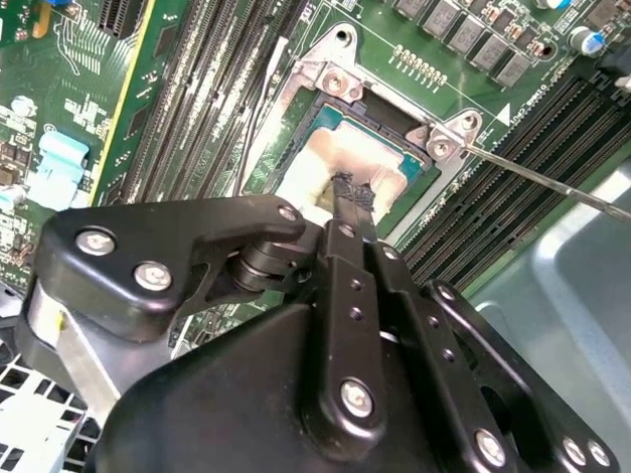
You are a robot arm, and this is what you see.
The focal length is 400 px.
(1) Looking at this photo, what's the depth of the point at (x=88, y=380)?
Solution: The camera is 66 millimetres from the point at (x=88, y=380).
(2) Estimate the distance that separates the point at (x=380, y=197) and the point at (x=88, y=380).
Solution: 120 millimetres
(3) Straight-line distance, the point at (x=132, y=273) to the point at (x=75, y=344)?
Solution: Just about 16 millimetres.
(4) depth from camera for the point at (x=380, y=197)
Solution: About 160 millimetres from the camera.
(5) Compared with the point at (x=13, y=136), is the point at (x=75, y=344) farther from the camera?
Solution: nope
